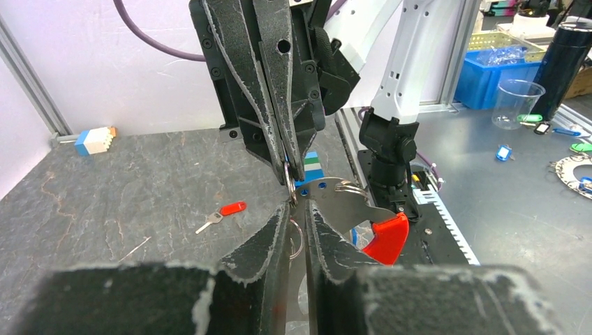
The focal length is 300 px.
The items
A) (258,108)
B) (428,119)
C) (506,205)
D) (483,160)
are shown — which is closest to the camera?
(258,108)

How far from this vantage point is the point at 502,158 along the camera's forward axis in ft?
1.99

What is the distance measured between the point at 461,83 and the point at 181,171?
0.73 metres

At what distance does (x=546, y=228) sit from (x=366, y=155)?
319 millimetres

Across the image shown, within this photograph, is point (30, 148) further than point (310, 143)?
Yes

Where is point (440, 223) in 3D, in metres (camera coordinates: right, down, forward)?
(0.228, 0.090, 0.490)

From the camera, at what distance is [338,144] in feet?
2.26

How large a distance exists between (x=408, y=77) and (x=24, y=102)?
0.83m

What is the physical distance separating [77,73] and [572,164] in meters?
1.09

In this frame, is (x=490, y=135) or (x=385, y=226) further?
(x=490, y=135)

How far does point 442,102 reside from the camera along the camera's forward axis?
80.9 centimetres

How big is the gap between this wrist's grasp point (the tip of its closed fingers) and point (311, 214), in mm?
30

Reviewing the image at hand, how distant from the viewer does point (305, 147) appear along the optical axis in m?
0.20

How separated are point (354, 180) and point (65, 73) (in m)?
0.71

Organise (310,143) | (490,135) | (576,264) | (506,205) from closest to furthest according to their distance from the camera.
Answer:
(310,143) → (576,264) → (506,205) → (490,135)

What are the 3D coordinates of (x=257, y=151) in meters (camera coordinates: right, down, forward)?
(-0.028, -0.011, 0.197)

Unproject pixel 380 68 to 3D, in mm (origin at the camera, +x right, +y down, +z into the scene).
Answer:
(202, -255, 766)

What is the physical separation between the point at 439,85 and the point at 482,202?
0.39 m

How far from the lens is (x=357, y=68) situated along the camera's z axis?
1.102ft

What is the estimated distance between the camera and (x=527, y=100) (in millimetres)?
652

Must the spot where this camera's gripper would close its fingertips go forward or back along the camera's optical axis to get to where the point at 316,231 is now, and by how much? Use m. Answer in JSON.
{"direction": "back", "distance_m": 0.049}

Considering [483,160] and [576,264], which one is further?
[483,160]

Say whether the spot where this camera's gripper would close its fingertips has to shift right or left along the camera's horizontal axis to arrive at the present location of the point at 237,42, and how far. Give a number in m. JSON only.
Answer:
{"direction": "left", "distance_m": 0.034}

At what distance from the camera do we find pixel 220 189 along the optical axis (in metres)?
0.59

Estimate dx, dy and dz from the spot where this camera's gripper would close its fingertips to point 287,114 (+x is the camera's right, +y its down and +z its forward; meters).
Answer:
(-0.005, -0.047, 0.012)

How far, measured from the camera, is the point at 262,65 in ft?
0.57

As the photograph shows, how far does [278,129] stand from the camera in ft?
0.53
